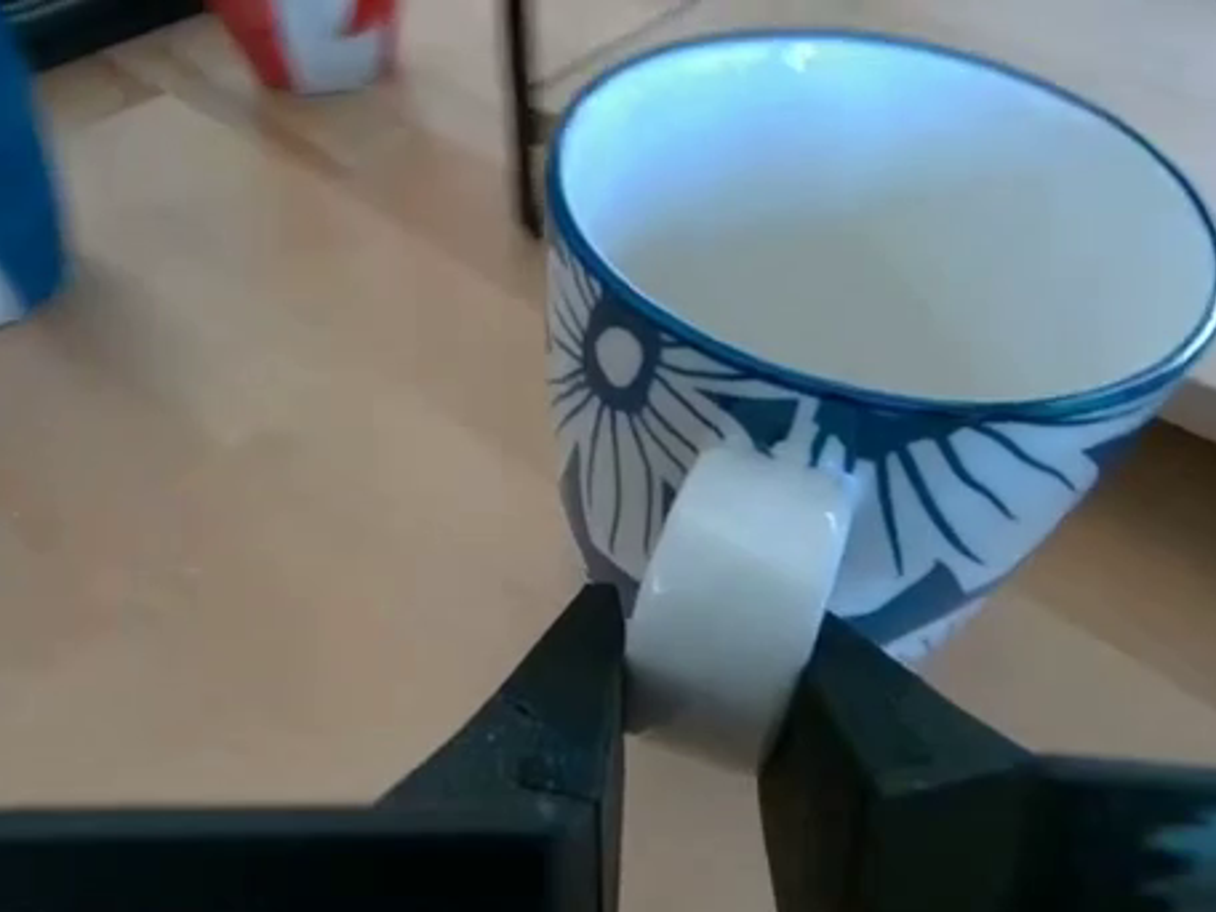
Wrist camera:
Is the horizontal gap from the blue mug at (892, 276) to the right edge bigger than half the image width?
[1] no [2] yes
1

Rebuilding this photo as paper cutout layers, should the white handle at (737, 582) be placed in front of the blue mug?
[1] yes [2] no
1

If a radar at the camera scanned the scene, which of the blue mug or the white handle would give the shorter echo delay?
[1] the blue mug [2] the white handle
2

